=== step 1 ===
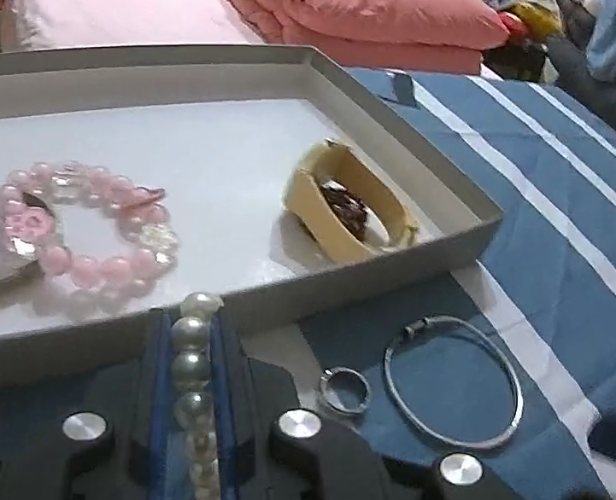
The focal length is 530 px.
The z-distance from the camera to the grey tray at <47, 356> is 0.154m.
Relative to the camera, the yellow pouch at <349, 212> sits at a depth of 0.252m.
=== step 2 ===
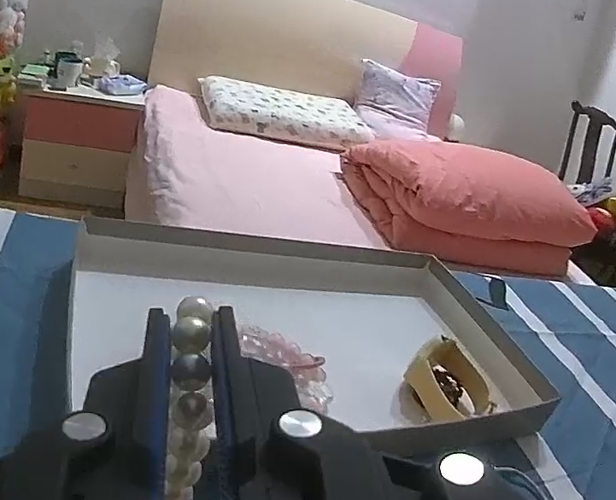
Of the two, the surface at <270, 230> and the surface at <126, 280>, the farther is the surface at <270, 230>.
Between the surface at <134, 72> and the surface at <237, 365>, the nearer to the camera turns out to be the surface at <237, 365>.
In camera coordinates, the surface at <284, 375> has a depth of 0.102m.
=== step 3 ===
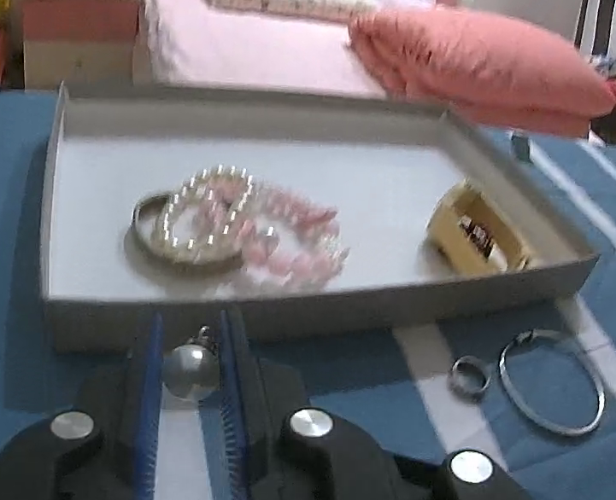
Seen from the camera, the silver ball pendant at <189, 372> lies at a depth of 0.120m.
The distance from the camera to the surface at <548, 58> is 1.284m.
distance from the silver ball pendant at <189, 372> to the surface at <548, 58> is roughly 1.466m
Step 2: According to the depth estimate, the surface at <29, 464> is 0.065m from the camera.
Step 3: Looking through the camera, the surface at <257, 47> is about 1.419m away.
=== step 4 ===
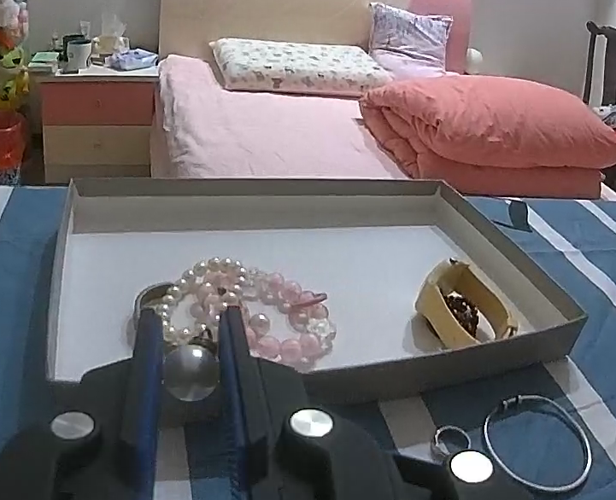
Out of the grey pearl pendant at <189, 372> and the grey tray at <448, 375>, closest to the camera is the grey pearl pendant.
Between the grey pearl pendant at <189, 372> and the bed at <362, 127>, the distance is 1.592m.
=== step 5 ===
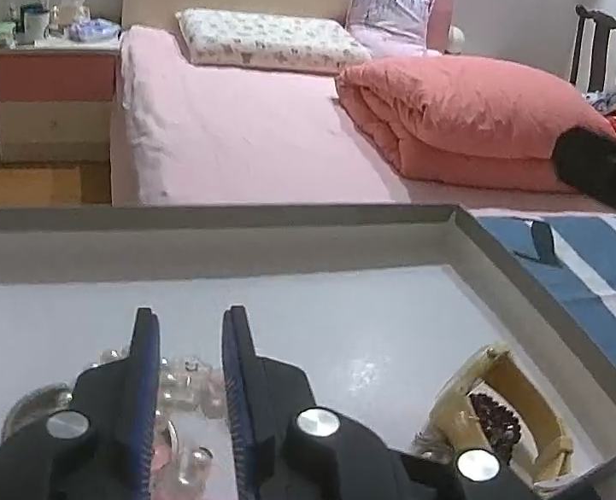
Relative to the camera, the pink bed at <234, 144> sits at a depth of 1.165m.
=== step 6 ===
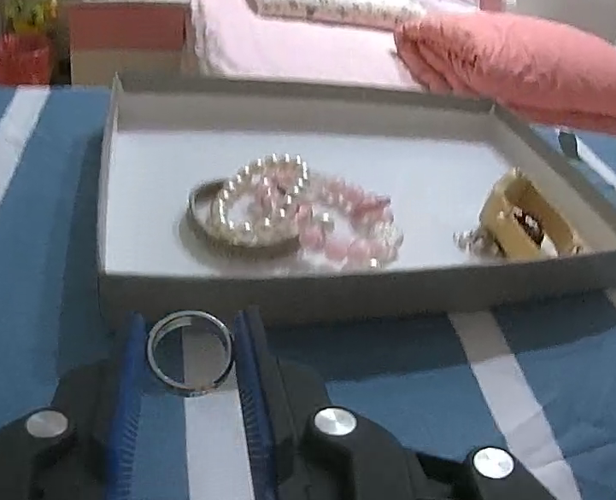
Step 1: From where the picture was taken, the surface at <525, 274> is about 0.302m away.
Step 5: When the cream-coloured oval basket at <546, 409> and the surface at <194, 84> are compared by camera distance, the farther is the surface at <194, 84>.
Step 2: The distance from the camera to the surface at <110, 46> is 1.820m.
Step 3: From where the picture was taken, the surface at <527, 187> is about 0.369m away.
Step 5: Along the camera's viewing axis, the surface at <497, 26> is 2.458m out.
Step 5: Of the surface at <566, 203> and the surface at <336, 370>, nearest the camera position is the surface at <336, 370>.
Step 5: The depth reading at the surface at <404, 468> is 0.080m.
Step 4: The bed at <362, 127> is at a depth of 1.645m.
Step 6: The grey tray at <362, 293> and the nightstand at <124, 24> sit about 1.802m from each other.
